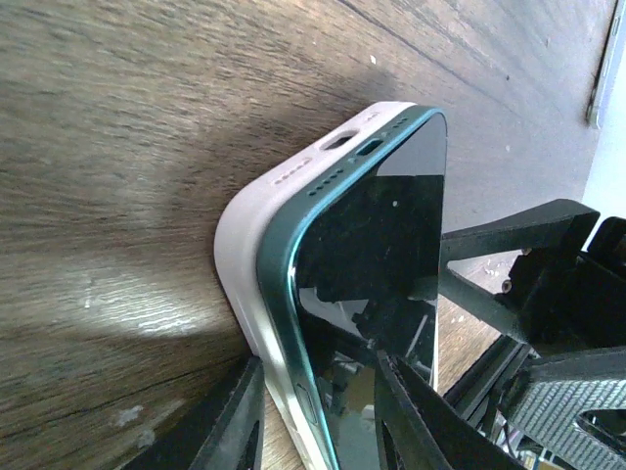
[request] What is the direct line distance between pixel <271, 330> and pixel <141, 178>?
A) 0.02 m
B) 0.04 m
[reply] B) 0.04 m
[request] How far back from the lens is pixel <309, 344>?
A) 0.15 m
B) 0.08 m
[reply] B) 0.08 m
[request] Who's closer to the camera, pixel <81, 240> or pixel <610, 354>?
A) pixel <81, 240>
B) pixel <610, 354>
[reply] A) pixel <81, 240>
